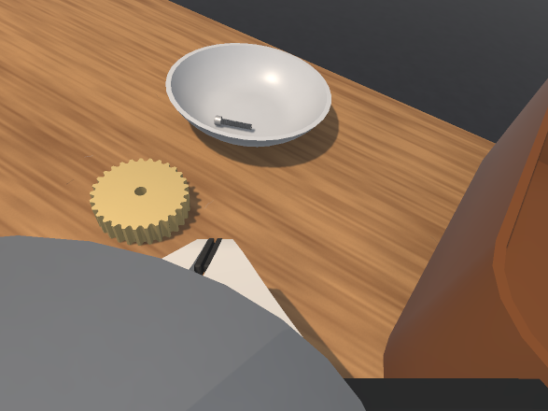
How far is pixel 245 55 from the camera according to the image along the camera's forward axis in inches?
10.37

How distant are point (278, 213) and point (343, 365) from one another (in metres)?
0.085

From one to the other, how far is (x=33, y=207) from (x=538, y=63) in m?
2.583

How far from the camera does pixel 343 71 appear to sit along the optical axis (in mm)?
1693

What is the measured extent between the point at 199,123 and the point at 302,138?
75mm

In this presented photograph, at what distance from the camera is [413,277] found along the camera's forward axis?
184 millimetres

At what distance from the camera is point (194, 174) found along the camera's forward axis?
8.30 inches

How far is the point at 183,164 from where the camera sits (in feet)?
0.704

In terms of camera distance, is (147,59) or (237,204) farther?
(147,59)

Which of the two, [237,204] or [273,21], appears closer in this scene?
[237,204]

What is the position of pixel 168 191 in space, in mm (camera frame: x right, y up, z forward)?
(-54, 7, 183)

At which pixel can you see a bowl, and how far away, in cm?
[248, 92], 26.1 cm

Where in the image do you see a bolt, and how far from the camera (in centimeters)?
(229, 122), 23.1 centimeters

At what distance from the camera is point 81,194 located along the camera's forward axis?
0.192 metres

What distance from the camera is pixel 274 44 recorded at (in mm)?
1771

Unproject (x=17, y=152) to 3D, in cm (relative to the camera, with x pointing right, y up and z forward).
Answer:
(-14.5, 3.0, 20.5)

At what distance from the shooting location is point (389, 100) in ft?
0.937

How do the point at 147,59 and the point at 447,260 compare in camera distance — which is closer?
the point at 447,260

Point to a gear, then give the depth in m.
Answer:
(141, 201), 0.177 m

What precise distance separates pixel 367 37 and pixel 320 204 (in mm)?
2021
